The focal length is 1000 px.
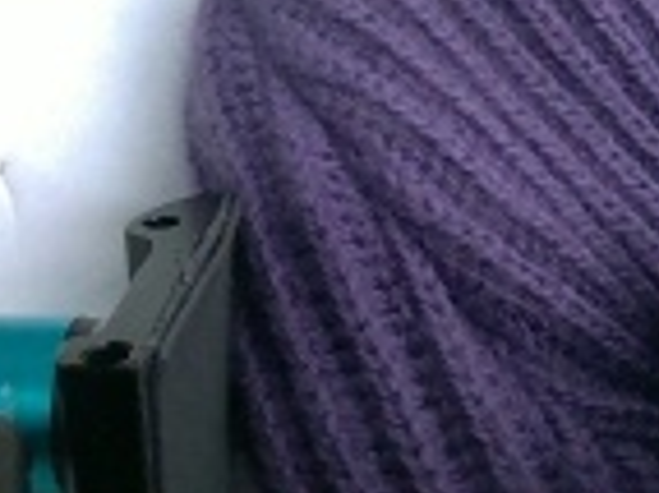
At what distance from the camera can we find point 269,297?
0.295 ft

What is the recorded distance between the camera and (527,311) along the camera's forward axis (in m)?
0.086

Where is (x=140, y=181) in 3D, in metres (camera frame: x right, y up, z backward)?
(-0.022, 0.008, -0.118)

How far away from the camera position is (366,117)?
90 millimetres

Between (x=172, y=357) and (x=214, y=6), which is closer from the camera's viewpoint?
(x=172, y=357)

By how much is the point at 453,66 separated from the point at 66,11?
6.0 centimetres

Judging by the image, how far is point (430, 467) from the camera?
0.083 meters

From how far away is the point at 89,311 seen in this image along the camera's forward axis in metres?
0.104

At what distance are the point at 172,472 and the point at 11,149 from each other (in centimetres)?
6.1

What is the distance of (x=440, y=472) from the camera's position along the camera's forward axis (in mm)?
83

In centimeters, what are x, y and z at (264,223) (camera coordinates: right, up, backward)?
(-0.6, 0.2, -9.1)

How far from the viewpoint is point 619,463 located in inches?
3.32

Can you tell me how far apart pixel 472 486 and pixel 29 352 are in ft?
0.121

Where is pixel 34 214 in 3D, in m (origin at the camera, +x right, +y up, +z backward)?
(-0.034, 0.004, -0.118)

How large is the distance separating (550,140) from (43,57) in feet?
0.220

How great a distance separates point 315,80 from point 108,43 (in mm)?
46

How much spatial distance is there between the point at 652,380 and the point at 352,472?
2.8cm

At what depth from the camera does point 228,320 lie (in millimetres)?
89

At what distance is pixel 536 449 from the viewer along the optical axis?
8.4 centimetres
